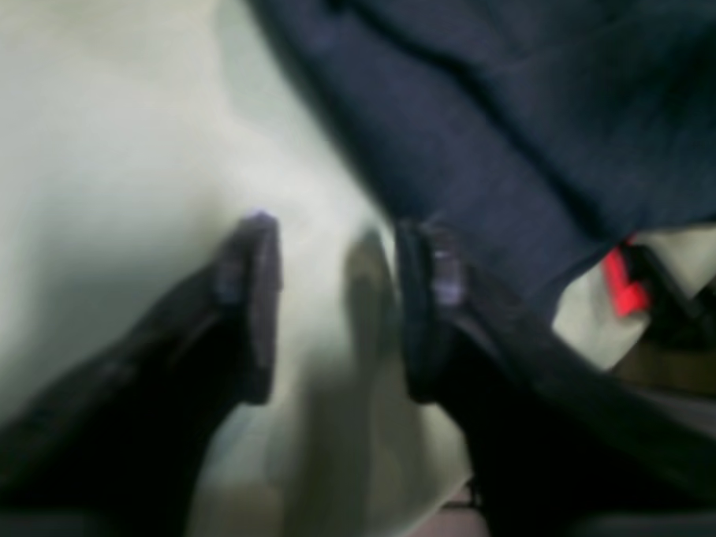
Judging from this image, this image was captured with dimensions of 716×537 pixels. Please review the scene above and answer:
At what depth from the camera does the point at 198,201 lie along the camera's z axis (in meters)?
0.111

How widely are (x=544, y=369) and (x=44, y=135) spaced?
116 mm

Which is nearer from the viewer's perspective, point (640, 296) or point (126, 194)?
point (126, 194)

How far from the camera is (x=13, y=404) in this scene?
0.092m

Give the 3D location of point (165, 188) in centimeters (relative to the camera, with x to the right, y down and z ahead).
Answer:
(-4.9, -2.0, 10.8)

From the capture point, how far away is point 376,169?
0.402 feet

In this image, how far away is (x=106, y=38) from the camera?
0.342 ft

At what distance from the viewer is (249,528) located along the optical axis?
0.361ft

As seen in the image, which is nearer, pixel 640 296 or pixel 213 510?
pixel 213 510

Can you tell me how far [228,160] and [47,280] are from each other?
0.171ft

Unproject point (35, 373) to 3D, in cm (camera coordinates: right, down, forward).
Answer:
(-7.3, 2.4, 9.4)

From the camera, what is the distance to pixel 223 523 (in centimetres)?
10.8

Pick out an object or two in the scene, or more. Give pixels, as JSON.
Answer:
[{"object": "shirt", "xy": [503, 216]}]

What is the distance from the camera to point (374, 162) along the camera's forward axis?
4.80 inches

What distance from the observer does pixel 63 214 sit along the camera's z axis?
0.098 metres

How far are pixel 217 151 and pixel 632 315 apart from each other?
0.166 m

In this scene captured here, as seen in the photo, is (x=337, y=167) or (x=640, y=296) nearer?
(x=337, y=167)

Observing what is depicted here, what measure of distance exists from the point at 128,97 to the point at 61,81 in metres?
0.015
